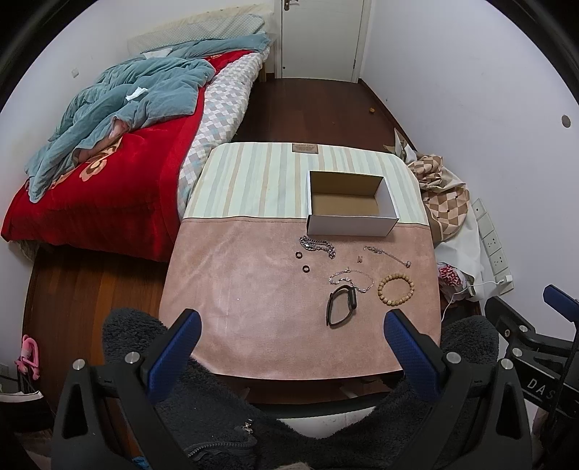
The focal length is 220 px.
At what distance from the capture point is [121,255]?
0.91 m

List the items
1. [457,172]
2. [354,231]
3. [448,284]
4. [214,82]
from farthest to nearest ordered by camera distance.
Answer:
[457,172]
[214,82]
[448,284]
[354,231]

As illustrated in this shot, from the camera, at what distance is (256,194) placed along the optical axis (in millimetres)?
515

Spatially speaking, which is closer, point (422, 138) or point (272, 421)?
point (272, 421)

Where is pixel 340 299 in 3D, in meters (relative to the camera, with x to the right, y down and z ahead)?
(0.093, 0.102, 0.401)

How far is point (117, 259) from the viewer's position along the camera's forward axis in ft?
2.95

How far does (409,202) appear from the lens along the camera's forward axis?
52.3 cm

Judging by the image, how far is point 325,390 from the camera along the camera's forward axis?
686mm

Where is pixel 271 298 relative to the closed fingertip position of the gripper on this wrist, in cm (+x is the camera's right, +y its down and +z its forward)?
(-3.5, 6.2, 26.9)

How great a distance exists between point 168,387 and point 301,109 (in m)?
1.91

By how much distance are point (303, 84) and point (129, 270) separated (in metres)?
2.26

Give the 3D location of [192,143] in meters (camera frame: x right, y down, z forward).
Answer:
(-0.294, -0.306, 0.566)

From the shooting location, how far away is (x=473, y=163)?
748mm

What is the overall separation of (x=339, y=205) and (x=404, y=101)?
145.5cm

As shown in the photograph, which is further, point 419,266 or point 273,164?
point 273,164

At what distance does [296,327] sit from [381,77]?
7.154 ft

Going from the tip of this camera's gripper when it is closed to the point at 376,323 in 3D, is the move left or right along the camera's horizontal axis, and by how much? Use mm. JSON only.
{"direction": "right", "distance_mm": 160}

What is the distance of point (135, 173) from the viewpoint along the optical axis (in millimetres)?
482

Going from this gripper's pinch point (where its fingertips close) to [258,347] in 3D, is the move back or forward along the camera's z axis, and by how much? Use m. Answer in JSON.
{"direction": "forward", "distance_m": 0.225}

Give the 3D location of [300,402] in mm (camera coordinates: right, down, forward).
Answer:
(35, 574, 662)

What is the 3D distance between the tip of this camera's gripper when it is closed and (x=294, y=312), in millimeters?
272

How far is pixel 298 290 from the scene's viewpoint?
1.342 ft

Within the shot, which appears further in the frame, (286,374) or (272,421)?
(286,374)

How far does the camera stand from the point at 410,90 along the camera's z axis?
3.700ft

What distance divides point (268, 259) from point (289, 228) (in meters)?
0.08

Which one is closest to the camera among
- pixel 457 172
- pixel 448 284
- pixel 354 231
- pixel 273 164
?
pixel 354 231

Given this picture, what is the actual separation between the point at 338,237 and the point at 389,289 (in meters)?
0.15
